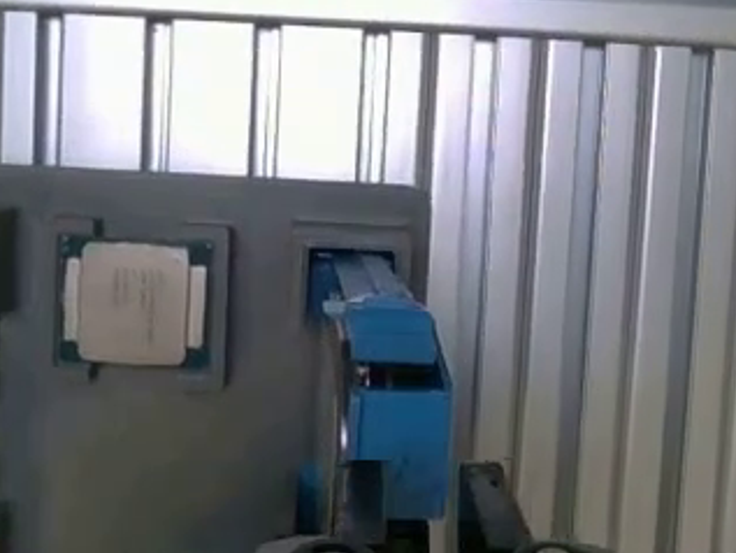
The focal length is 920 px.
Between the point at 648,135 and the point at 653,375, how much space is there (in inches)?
3.50

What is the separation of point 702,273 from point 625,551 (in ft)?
0.357

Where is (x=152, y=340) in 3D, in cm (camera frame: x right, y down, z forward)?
(-7.5, 2.2, 31.7)

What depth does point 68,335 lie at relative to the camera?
31.8 cm

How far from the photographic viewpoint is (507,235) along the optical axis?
0.336 metres

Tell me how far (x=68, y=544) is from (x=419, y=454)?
21.0cm

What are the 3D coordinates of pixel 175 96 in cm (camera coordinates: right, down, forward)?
(-7.0, -6.5, 32.6)

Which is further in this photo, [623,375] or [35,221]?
[623,375]

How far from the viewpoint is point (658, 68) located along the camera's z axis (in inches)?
13.03

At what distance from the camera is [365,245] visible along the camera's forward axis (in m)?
0.296

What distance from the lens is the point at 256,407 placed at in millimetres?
335

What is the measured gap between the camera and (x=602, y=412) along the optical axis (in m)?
0.346

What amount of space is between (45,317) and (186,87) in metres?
0.097

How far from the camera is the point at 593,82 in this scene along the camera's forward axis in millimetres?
332

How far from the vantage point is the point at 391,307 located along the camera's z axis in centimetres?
18.2

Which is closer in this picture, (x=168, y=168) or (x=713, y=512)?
(x=168, y=168)

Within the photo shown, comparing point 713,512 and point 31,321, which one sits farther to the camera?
point 713,512

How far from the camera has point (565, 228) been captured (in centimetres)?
33.6

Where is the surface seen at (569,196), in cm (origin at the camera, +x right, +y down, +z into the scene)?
(7.4, -3.0, 33.5)

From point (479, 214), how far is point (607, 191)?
0.048 m

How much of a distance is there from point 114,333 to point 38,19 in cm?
11.6
